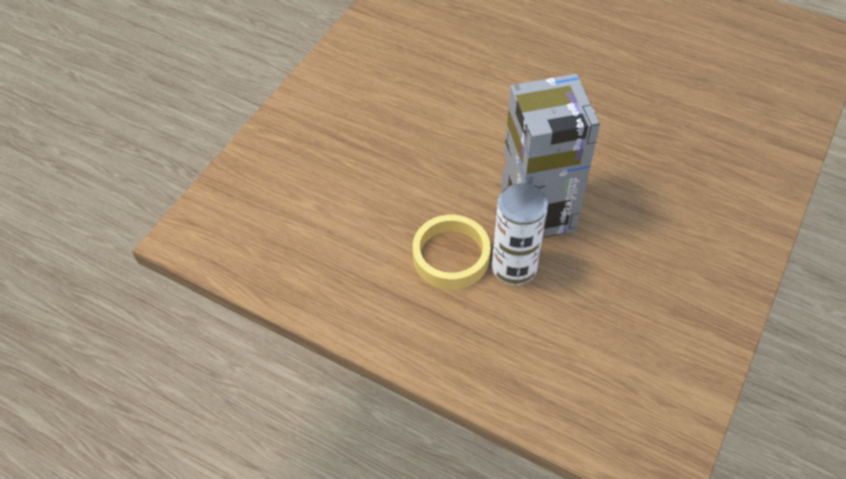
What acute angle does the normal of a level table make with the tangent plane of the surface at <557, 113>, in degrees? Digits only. 90
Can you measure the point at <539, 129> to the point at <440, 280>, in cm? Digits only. 21.9
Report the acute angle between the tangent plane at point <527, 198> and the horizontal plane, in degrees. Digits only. 0
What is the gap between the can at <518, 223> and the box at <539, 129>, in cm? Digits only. 1.0
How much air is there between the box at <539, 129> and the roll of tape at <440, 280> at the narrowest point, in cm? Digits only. 3.7
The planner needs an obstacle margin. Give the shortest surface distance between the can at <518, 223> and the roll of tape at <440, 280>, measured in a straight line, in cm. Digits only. 0.5
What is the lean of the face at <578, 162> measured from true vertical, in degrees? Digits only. 0
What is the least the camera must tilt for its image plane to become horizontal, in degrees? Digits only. 35
